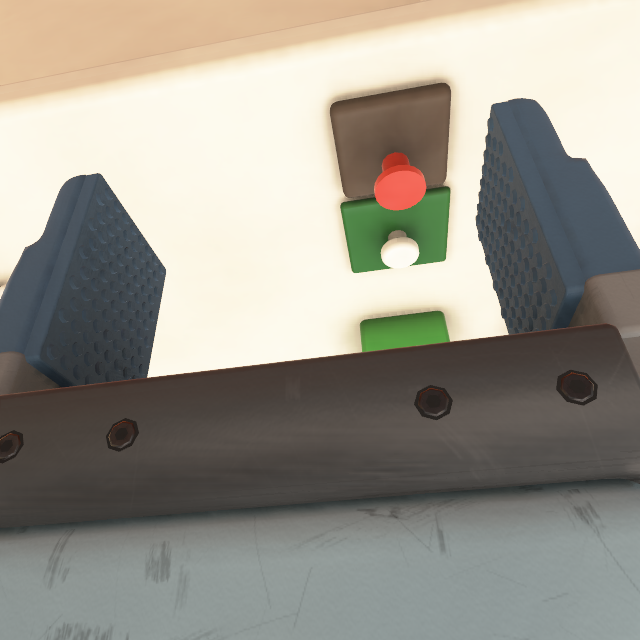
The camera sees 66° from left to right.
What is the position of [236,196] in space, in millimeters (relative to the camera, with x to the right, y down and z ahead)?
(-71, -106, 417)

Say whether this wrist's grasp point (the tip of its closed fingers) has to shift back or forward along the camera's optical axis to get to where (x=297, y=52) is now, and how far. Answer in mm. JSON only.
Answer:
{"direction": "forward", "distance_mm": 194}

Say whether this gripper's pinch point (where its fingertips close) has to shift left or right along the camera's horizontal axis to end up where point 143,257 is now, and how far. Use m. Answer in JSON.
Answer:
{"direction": "left", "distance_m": 0.043}

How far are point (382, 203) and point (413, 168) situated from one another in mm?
33

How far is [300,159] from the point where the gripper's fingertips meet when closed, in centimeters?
27.8

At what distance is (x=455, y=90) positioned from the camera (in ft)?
1.129

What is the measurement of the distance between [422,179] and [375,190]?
33 mm

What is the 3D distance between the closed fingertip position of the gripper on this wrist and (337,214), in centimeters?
31.8

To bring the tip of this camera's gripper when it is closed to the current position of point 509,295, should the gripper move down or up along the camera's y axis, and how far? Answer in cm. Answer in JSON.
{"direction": "down", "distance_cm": 2.6}

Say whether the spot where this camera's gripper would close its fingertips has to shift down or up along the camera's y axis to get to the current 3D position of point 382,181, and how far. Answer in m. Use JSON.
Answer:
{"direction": "up", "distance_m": 0.064}

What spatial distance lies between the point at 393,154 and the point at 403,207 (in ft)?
0.126

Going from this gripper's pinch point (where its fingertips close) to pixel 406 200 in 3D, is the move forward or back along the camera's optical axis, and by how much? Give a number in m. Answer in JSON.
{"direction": "forward", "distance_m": 0.221}

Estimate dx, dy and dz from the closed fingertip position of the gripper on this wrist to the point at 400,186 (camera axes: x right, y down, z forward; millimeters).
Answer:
(60, -61, 210)

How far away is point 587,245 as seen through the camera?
0.080 metres

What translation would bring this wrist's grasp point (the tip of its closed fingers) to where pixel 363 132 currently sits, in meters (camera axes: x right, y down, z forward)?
(0.036, -0.105, 0.226)

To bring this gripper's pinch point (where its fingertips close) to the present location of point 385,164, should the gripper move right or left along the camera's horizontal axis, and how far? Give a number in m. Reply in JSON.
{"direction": "right", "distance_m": 0.052}

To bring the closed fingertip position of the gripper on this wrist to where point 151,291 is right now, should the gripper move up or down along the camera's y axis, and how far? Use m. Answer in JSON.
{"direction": "down", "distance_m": 0.023}

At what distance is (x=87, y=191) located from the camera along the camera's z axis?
114 millimetres

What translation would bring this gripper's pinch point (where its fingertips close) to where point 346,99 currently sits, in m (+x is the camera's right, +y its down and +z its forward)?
(0.023, -0.125, 0.219)

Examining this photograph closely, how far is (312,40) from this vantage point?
32.1 cm
